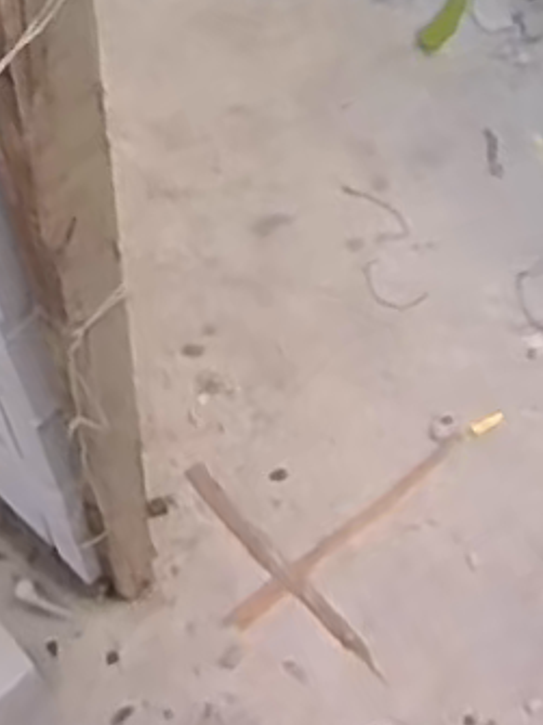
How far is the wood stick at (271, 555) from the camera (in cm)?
157.1
